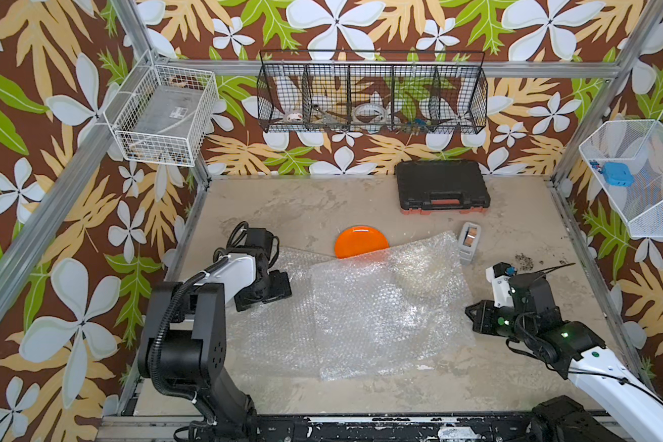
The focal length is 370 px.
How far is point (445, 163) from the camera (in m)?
1.200
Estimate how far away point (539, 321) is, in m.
0.625
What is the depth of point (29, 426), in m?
0.601
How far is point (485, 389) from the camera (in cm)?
82.4
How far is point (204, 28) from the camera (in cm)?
88.6
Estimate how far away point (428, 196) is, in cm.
110.1
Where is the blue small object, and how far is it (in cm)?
(619, 174), 87.4 cm
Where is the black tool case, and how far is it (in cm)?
(428, 187), 120.8 cm
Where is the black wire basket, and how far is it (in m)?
(306, 92), 0.983 m
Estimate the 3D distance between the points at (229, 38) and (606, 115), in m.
1.027
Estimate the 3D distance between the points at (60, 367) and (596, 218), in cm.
132.4
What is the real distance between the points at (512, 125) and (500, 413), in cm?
78.3
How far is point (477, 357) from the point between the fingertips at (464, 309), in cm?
12.7
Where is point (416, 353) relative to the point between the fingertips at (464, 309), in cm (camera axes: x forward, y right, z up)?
-0.2, -10.8, -9.7
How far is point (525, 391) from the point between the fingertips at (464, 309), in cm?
22.3
